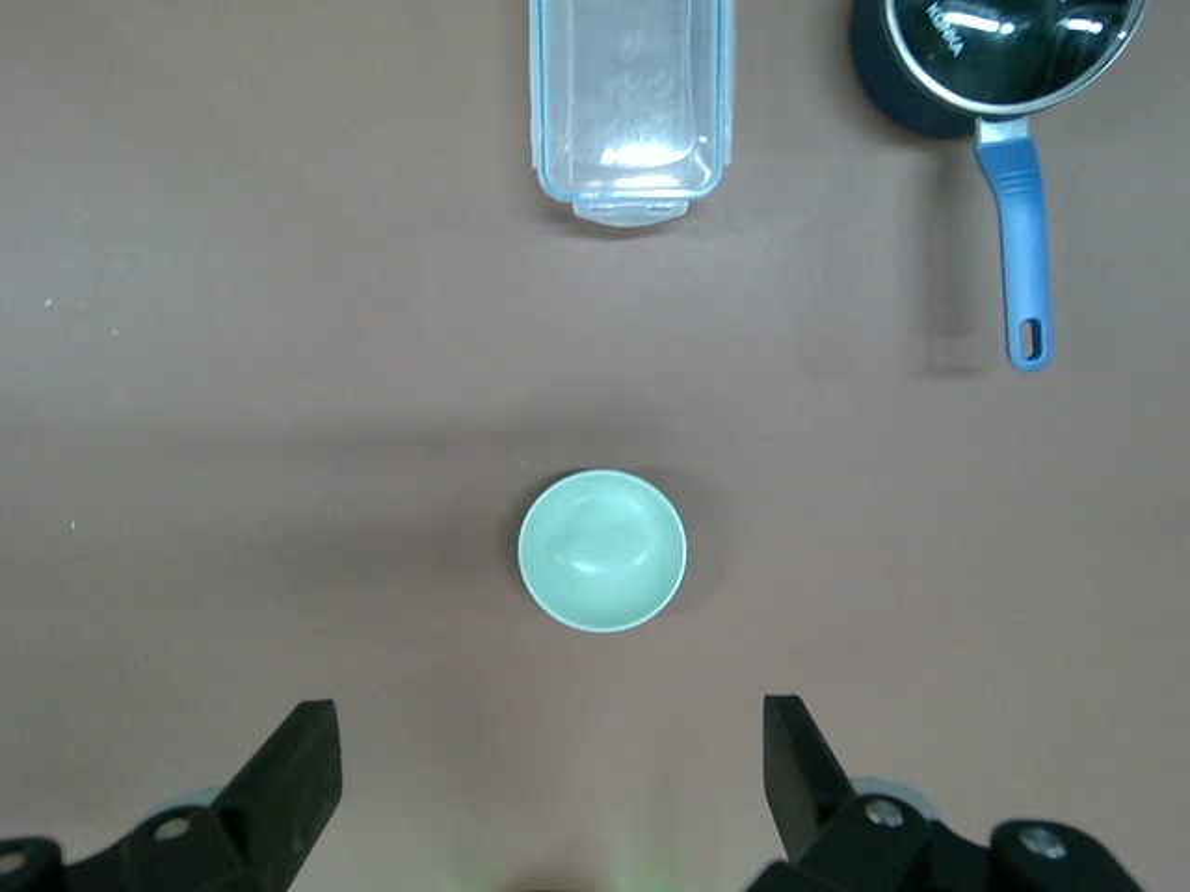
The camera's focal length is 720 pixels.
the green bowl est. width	5 inches.
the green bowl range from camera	24 inches.
